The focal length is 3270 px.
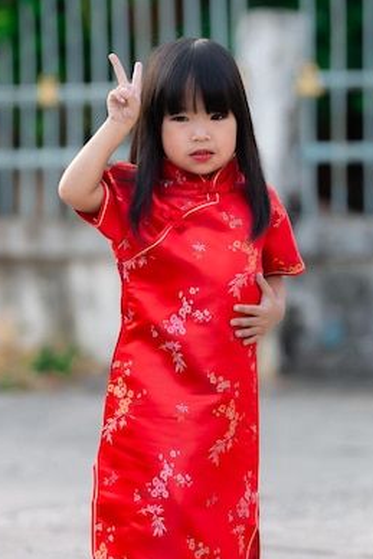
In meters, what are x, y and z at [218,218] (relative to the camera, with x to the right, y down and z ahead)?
(0.06, -0.12, 6.58)

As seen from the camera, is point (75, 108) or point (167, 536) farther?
point (75, 108)

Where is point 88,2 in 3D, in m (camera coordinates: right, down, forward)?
(-0.49, -1.39, 16.43)

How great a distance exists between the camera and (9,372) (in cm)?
1549

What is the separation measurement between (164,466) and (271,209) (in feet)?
2.13

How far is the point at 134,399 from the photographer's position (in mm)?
6466

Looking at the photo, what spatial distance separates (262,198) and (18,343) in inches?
364

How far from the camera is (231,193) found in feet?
21.9

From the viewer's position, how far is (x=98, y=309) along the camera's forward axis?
15548mm

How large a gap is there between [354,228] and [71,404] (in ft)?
5.34

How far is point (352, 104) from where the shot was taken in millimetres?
17828

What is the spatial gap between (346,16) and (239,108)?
10832 millimetres

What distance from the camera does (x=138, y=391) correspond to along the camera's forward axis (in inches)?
254

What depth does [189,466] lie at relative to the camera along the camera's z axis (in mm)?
6389

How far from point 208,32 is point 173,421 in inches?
389

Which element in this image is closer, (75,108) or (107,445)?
(107,445)

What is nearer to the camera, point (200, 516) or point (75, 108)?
point (200, 516)

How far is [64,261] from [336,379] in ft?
5.16

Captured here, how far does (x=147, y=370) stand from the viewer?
21.2 ft

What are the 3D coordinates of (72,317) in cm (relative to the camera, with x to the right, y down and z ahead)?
(-55, 18, 1569)

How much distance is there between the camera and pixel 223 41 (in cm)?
1565
